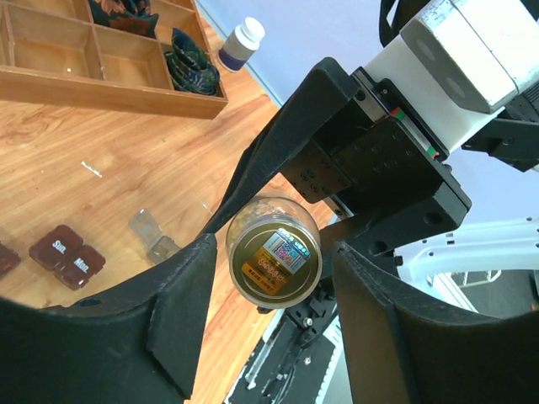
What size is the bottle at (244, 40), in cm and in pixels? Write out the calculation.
Physical span ≈ 9.5 cm
Edges: (223, 64), (260, 22)
Span in the image = √((260 - 223)² + (64 - 22)²) = 56 px
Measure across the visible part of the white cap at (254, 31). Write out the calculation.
Physical span ≈ 3.8 cm
Edges: (244, 21), (261, 38)
Span in the image = √((261 - 244)² + (38 - 21)²) = 24 px
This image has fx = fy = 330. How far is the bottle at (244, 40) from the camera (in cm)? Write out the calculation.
Depth = focal length × physical span / span in the image = 330 × 9.5 / 56 = 56.0 cm
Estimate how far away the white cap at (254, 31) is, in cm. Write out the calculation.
Depth = focal length × physical span / span in the image = 330 × 3.8 / 24 = 52.2 cm
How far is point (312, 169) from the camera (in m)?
0.206
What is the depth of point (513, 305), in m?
3.209
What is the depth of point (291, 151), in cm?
16.4
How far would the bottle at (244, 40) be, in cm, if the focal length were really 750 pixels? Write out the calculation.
Depth = focal length × physical span / span in the image = 750 × 9.5 / 56 = 127.2 cm
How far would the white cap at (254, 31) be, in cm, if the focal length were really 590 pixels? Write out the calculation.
Depth = focal length × physical span / span in the image = 590 × 3.8 / 24 = 93.4 cm
